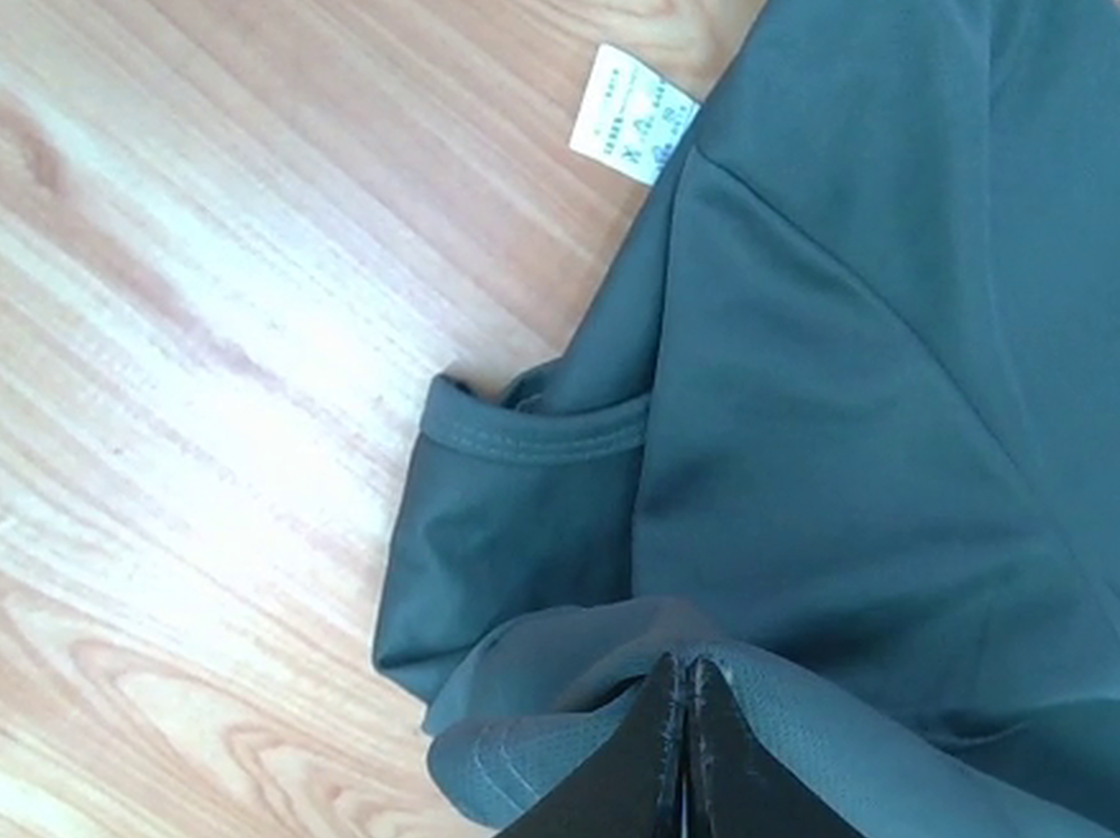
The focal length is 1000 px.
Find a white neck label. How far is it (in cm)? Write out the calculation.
Location: (632, 113)
Opposite edges: (605, 165), (653, 69)
Apparent size = sqrt((653 - 605)**2 + (165 - 69)**2) = 107 px
Real size ~ 2.4 cm
Depth = focal length * real size / apparent size = 1000 * 2.4 / 107 = 22.4 cm
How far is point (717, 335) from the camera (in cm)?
23.7
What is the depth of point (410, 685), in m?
0.246
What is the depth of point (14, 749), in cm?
25.1
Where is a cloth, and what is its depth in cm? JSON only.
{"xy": [932, 425], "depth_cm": 25.4}
